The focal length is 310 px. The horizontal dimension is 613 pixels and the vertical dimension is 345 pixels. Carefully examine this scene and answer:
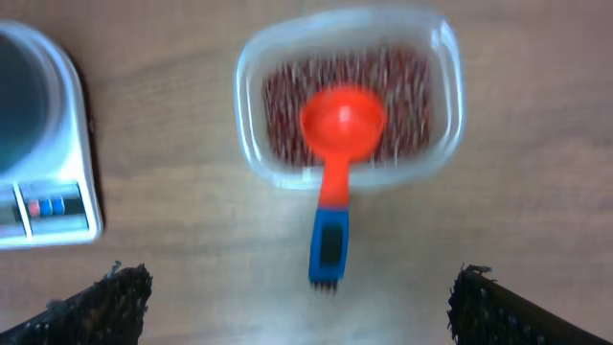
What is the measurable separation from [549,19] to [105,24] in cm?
42.0

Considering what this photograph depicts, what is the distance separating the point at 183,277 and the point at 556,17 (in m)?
0.42

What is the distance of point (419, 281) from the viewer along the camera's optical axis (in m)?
0.29

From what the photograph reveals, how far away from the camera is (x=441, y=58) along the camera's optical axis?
219mm

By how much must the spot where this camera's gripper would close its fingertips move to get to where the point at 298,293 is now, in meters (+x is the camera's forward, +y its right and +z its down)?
(0.209, -0.005, 0.085)

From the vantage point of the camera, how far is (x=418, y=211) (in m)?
0.28

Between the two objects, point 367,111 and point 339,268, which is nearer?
point 339,268

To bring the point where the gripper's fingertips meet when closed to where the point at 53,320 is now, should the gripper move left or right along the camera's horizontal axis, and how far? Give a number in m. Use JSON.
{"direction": "left", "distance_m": 0.049}

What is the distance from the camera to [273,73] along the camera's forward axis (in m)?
0.26

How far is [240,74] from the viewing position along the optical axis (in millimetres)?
226

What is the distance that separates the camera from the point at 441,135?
223 mm

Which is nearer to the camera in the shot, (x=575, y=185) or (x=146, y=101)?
(x=575, y=185)

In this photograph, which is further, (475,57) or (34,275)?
(34,275)

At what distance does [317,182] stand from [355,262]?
112 mm

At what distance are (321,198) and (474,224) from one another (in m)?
0.16

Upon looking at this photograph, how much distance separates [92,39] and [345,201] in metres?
0.32

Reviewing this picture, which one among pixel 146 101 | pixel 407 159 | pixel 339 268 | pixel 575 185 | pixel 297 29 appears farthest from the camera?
pixel 146 101

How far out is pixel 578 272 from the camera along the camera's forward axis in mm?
269

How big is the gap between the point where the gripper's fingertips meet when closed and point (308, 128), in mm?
171

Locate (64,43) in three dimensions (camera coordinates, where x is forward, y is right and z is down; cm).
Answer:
(32.6, -25.4, -13.5)

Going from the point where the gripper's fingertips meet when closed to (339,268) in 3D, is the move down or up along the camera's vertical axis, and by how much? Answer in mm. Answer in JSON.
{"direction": "down", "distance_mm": 26}

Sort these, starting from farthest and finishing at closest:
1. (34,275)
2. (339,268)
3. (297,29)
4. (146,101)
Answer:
1. (34,275)
2. (146,101)
3. (297,29)
4. (339,268)

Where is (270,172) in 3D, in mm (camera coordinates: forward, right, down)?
(226, -24, 2)

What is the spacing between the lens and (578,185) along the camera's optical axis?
0.27 m

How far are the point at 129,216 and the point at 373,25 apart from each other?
29.5cm

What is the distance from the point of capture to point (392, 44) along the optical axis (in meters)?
0.24

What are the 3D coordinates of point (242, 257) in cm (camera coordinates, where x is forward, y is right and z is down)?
(31.0, -6.1, 8.6)
